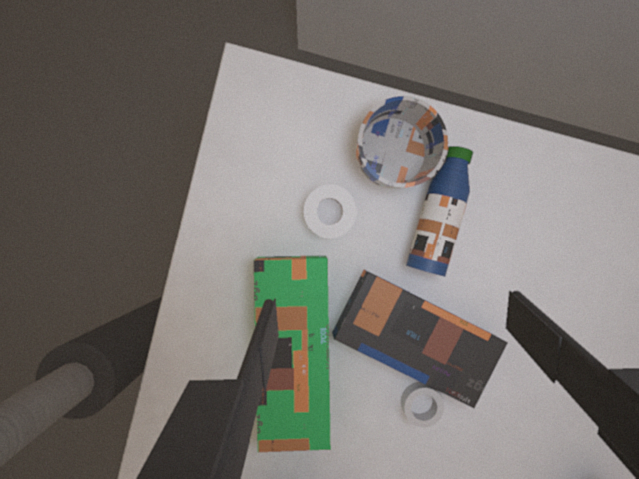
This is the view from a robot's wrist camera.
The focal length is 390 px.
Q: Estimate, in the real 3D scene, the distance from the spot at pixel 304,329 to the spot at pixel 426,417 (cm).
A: 19.4
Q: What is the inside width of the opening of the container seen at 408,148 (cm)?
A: 8.9
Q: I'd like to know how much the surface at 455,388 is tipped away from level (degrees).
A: 0
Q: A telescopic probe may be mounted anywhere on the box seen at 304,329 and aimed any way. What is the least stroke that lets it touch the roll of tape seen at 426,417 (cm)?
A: 9.1
